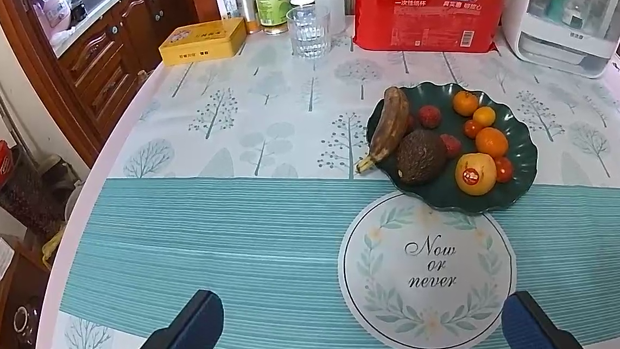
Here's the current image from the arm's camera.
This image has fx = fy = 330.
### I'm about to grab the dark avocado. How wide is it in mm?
about 60 millimeters

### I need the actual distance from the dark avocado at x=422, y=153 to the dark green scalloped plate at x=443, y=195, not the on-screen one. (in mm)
about 59 millimeters

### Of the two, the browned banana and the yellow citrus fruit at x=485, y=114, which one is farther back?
the yellow citrus fruit

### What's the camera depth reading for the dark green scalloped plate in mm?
about 396 millimeters

